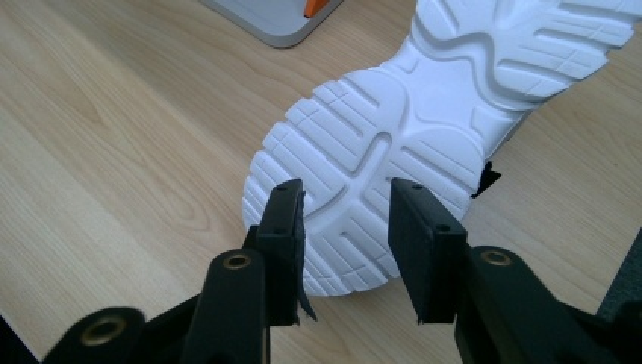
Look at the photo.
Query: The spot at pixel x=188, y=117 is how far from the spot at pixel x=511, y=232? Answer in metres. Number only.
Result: 0.239
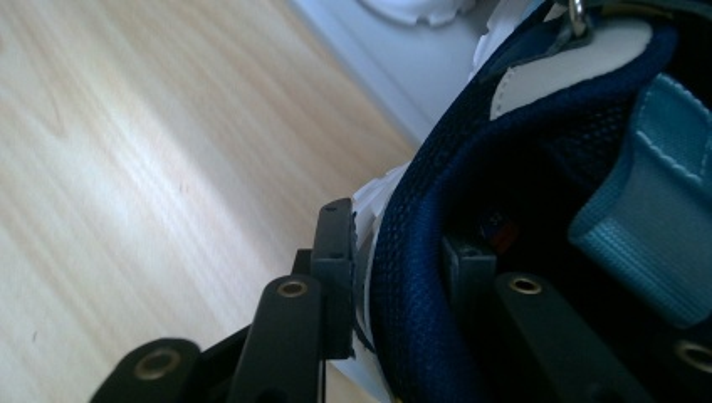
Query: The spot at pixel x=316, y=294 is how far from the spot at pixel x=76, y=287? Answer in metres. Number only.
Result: 0.149
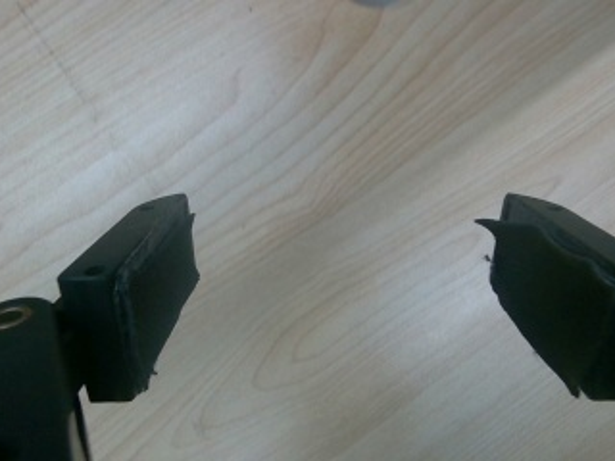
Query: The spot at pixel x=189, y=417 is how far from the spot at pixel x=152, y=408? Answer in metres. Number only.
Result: 0.017
